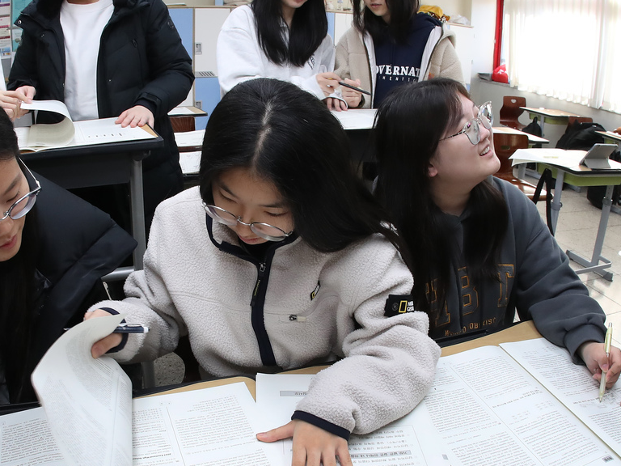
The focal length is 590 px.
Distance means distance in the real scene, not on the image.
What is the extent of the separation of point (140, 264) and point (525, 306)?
1683mm

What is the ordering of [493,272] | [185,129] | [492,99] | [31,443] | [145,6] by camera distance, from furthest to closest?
[492,99] > [185,129] > [145,6] > [493,272] > [31,443]

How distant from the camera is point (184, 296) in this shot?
3.83 ft

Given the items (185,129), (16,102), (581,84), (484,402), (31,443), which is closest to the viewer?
(31,443)

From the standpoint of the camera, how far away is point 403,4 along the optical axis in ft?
8.70

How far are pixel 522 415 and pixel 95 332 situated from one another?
757 mm

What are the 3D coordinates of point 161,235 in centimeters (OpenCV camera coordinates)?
(-31, 1, 121)

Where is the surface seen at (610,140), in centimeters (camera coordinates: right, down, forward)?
(289, -88, 601)

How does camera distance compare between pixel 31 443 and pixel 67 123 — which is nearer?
pixel 31 443

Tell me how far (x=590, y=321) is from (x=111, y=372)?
97 centimetres

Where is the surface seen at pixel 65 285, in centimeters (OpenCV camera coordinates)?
(-49, 11, 114)

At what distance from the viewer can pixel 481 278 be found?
148 cm

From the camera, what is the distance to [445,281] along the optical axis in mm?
1444

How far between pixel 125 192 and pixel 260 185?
1729 millimetres

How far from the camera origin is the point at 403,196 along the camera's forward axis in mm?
1434

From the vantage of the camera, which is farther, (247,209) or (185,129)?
(185,129)

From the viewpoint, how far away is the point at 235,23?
2.59 m

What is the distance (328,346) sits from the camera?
124 cm

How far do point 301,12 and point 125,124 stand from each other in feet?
3.20

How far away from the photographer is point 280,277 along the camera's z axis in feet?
3.78

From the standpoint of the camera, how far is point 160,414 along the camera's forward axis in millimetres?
999

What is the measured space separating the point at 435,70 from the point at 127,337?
7.09 ft

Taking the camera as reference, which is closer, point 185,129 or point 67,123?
point 67,123
